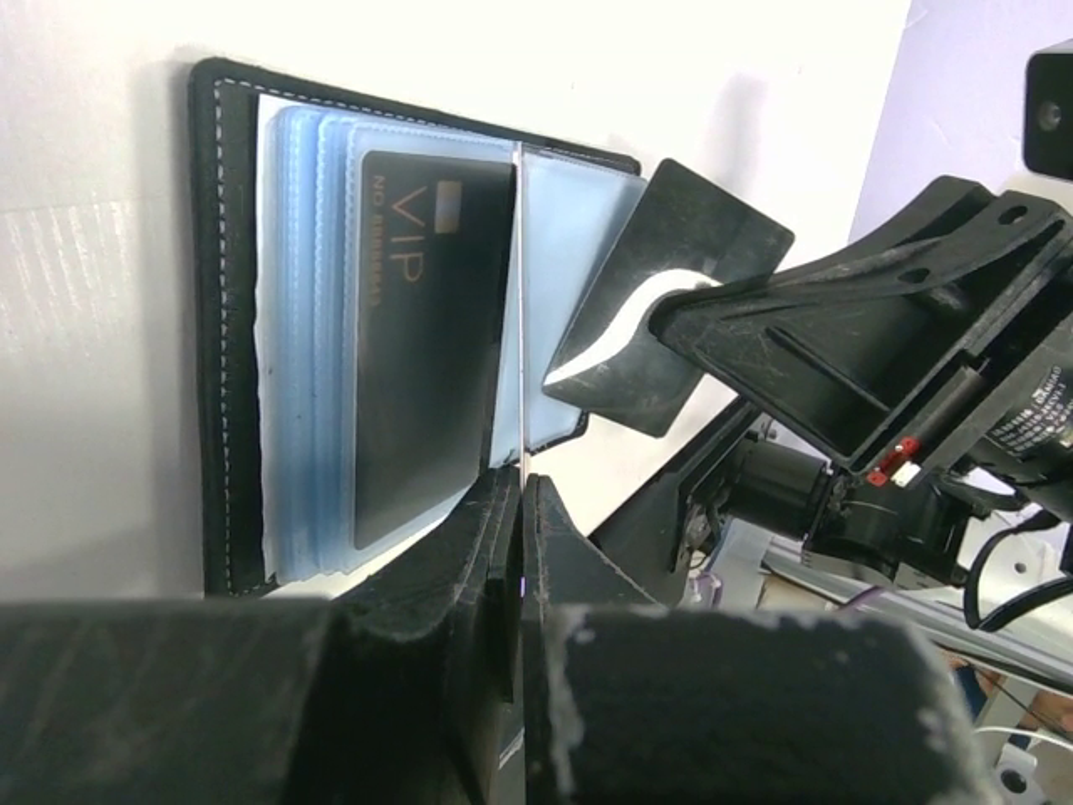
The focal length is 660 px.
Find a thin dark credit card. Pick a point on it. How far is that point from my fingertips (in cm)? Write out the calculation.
Where the fingertips would meet: pixel (523, 480), depth ≈ 15.0 cm
Thin dark credit card: pixel (438, 213), depth ≈ 15.0 cm
Ahead = object depth - fingertip depth = 15.0 - 15.0 = 0.0 cm
Right of the fingertips ≈ -2.0 cm
Down from the fingertips ≈ -6.1 cm
Straight-line distance = √(ahead² + right² + down²) = √(0.0² + (-2.0)² + (-6.1)²) = 6.4 cm
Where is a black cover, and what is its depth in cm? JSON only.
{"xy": [225, 88], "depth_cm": 10.7}
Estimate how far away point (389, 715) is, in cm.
4.7
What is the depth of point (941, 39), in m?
0.559
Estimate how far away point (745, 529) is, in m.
0.629
